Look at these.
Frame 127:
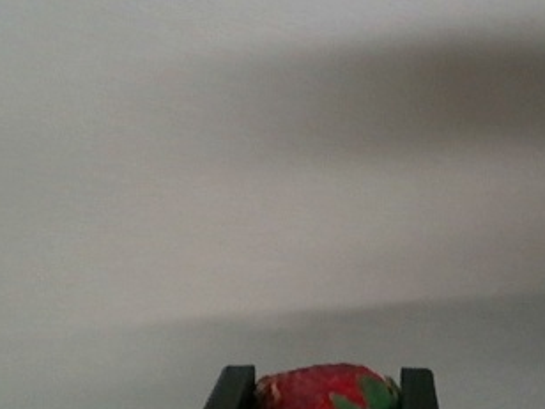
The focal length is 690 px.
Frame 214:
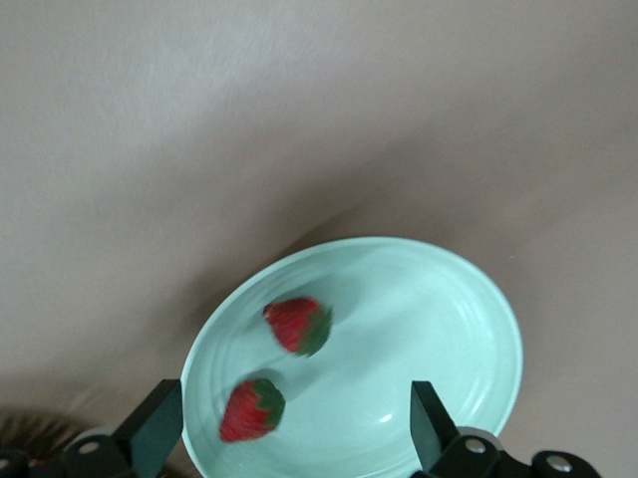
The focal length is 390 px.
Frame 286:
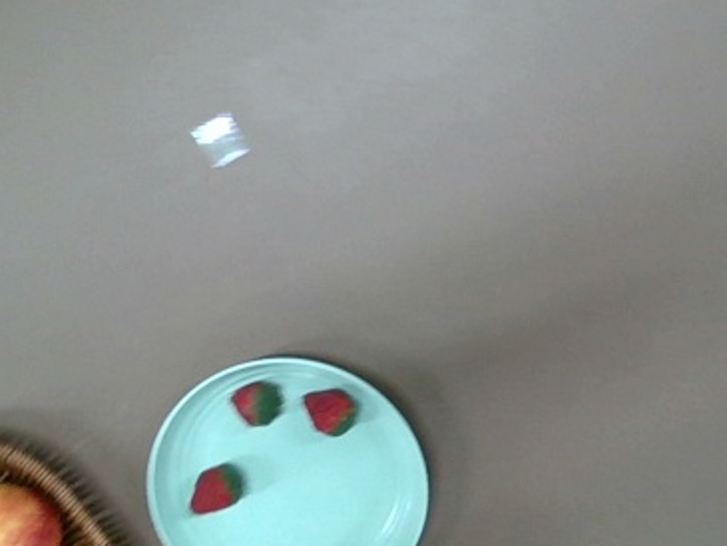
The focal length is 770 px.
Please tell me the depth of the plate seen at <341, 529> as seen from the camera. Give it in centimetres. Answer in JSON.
{"estimate_cm": 56.9}
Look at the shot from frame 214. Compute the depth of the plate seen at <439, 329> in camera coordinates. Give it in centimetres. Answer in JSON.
{"estimate_cm": 23.1}
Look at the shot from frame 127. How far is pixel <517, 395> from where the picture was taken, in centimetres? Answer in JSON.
{"estimate_cm": 18.8}
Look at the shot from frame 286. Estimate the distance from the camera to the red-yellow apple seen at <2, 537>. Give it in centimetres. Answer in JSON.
{"estimate_cm": 52.5}
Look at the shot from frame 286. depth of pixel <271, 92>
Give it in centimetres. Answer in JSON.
{"estimate_cm": 52.3}
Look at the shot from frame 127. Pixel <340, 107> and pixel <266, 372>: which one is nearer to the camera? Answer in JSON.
{"estimate": "pixel <340, 107>"}
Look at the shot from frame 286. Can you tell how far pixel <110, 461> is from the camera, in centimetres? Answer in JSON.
{"estimate_cm": 58.1}
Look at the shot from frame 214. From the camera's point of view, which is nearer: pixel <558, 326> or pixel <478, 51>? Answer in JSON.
{"estimate": "pixel <478, 51>"}
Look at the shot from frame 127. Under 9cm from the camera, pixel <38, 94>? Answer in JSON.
{"estimate": false}
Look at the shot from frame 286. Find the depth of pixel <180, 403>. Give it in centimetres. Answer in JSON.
{"estimate_cm": 54.5}
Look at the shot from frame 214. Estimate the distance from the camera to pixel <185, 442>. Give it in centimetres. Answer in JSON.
{"estimate_cm": 21.1}
